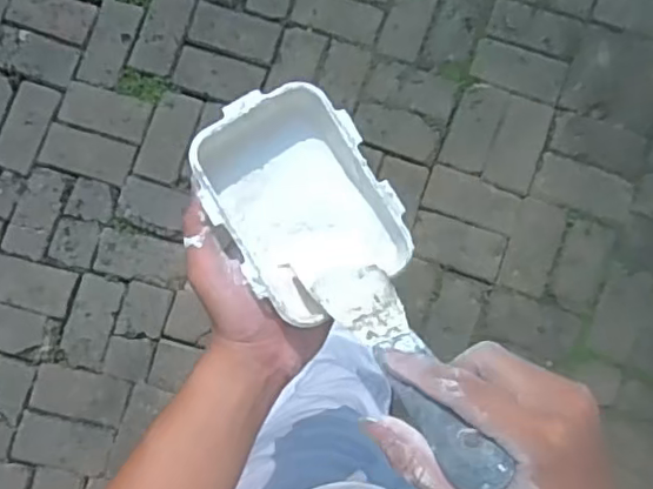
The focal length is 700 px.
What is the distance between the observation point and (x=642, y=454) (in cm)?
138.9

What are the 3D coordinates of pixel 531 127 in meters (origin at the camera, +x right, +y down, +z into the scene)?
(0.439, -0.251, 1.502)

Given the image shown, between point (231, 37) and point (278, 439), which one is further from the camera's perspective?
point (231, 37)

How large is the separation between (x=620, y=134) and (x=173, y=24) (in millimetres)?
1002

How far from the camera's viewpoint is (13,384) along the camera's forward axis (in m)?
1.439

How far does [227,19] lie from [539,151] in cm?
73.7

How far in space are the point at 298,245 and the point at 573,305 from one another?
3.666 ft

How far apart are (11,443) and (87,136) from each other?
2.178ft

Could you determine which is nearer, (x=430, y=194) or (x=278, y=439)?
(x=278, y=439)

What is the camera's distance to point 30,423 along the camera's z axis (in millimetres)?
1429

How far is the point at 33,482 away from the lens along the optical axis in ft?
4.566

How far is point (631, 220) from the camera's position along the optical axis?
1.474 metres

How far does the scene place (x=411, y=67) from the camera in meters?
1.536

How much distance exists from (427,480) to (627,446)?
1262 mm

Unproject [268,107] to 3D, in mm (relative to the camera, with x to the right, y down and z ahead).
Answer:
(-36, -86, 440)

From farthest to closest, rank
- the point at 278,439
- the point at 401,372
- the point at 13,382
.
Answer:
the point at 13,382 > the point at 278,439 > the point at 401,372

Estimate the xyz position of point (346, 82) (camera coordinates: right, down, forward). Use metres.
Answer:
(0.043, -0.352, 1.520)

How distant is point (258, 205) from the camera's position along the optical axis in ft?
1.526

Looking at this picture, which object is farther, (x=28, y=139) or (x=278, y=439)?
(x=28, y=139)

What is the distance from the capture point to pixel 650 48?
5.057 ft

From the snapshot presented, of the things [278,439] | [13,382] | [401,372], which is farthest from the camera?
[13,382]

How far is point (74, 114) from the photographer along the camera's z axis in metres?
1.526

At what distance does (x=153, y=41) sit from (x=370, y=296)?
1.294 m
